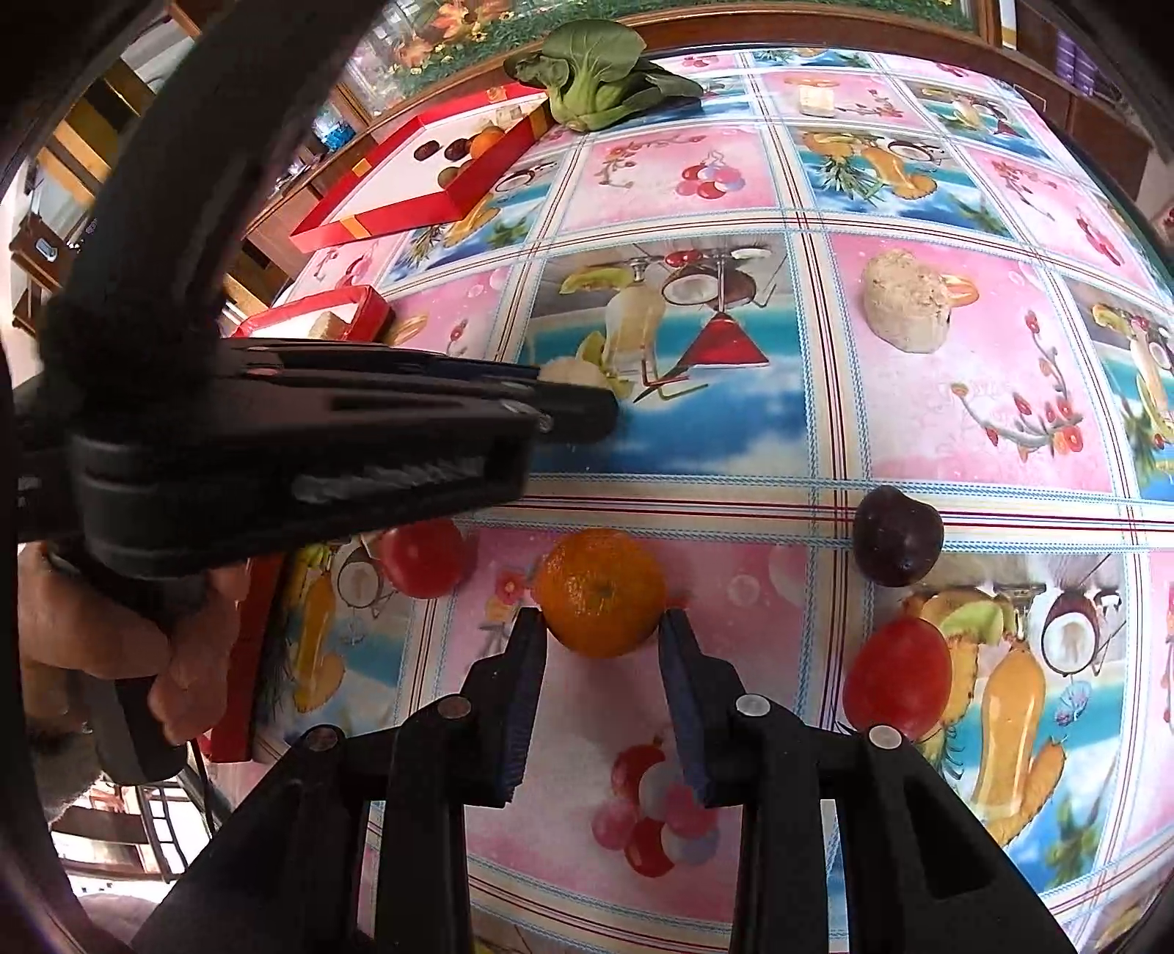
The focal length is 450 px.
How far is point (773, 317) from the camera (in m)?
0.163
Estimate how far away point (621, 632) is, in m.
0.116
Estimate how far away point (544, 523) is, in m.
0.164
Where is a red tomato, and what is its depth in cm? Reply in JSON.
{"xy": [897, 677], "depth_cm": 8.9}
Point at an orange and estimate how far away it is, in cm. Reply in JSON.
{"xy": [599, 588], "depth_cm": 11.7}
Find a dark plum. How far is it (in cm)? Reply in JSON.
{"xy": [897, 536], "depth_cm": 10.3}
